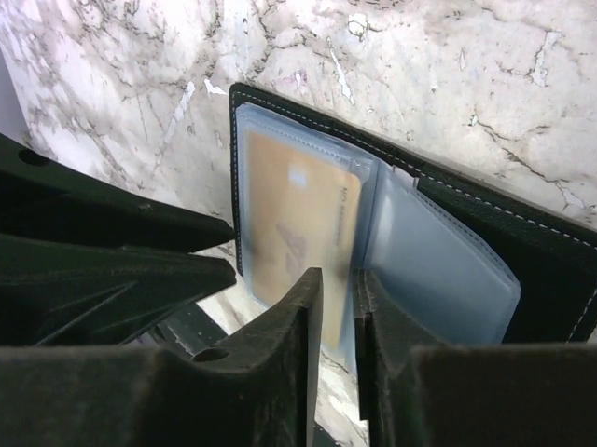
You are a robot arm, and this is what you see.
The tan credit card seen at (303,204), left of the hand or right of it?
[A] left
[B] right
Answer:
[A]
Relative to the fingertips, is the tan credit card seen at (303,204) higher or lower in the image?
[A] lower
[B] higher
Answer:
[B]
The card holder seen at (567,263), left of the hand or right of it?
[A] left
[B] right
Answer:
[B]
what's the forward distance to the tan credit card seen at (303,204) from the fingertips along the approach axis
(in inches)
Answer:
0.9 in
